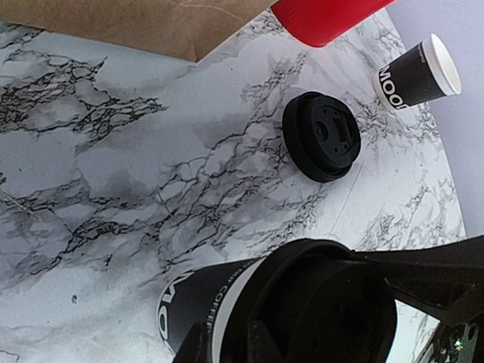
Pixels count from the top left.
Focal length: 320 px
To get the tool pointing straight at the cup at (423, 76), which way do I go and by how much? Approximately 25.1 centimetres to the right and 5.1 centimetres up.
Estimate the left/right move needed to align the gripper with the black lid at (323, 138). 8.9 centimetres to the right.
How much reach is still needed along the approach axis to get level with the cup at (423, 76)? 29.6 centimetres.
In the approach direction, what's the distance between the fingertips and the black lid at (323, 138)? 20.6 centimetres.
